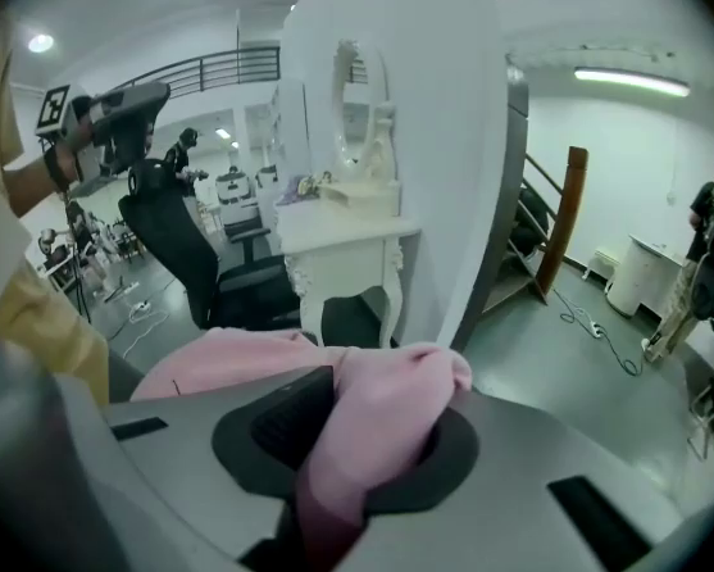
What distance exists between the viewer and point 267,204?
2071 mm

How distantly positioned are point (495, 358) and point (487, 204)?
104.0 cm

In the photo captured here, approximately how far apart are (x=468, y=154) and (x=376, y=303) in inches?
33.68

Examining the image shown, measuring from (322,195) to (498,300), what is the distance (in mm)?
1404

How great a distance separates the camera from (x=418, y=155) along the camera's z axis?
54.9 centimetres

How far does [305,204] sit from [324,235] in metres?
0.547

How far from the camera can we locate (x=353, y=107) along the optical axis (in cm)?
83.5

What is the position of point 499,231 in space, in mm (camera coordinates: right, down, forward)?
(445, -164, 516)

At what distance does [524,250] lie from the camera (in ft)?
5.124

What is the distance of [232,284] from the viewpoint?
0.645 meters

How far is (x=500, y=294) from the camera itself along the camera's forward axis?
4.174 ft

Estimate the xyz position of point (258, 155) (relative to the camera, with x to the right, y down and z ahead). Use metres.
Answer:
(-2.485, -3.259, 3.951)

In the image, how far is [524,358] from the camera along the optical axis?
1.005 metres

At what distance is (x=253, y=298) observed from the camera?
78.5 centimetres

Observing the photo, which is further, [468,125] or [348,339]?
[348,339]

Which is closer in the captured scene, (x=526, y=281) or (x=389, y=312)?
(x=389, y=312)

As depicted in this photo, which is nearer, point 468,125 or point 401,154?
point 468,125

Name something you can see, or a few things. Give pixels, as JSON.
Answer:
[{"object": "pink clothing", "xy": [367, 439]}]
